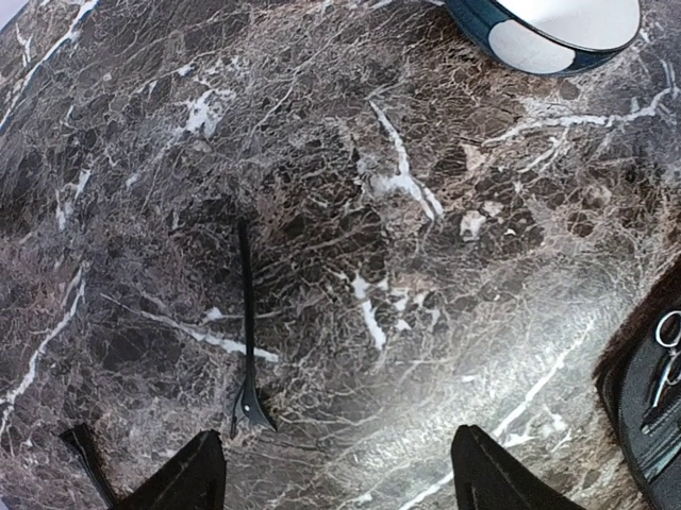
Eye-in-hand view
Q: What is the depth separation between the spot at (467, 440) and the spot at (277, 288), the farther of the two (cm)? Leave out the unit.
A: 10.6
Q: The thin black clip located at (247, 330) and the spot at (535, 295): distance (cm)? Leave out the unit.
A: 15.7
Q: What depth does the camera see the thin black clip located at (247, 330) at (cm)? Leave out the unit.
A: 18.5
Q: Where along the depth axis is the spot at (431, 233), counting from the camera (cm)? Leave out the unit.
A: 18.1
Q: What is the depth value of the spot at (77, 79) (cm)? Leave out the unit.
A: 19.4
